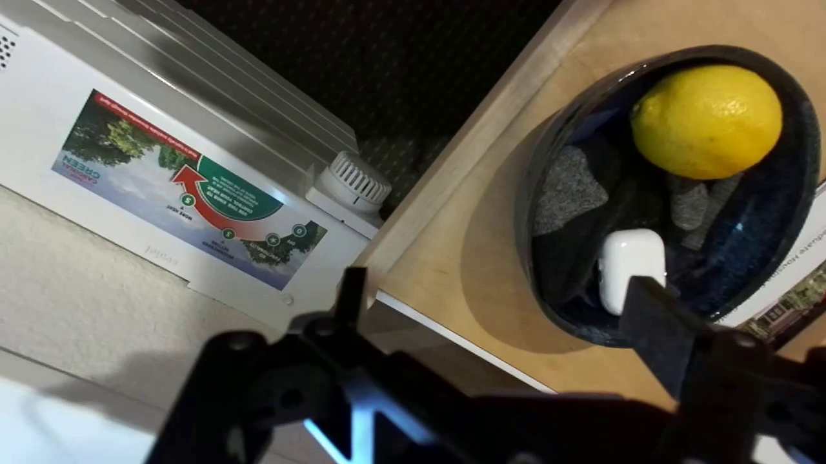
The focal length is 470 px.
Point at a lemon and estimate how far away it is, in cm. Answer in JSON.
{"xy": [706, 118], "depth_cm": 25.2}
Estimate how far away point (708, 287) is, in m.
0.335
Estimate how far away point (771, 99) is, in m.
0.252
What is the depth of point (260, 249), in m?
0.428
